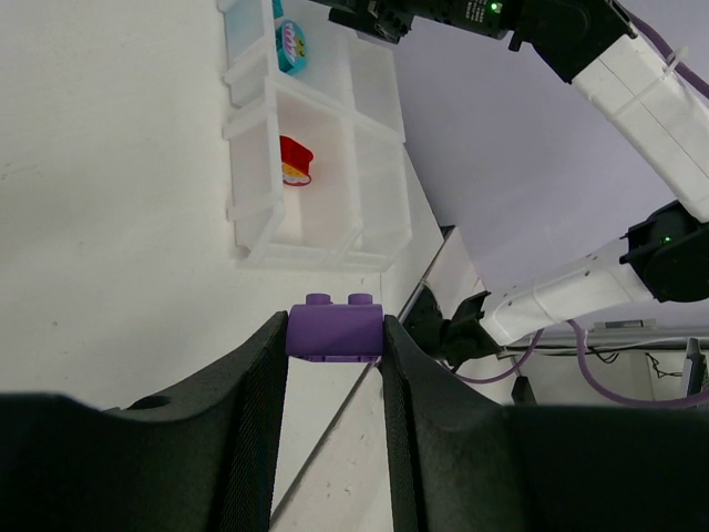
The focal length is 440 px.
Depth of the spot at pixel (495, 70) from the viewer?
That's 66.8 cm.
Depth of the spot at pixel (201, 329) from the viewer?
That's 41.0 cm.
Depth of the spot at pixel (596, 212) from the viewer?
That's 73.1 cm.
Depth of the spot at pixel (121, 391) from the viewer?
That's 34.7 cm.
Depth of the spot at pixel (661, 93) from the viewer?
That's 35.4 cm.
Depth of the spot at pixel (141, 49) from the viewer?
That's 40.1 cm.
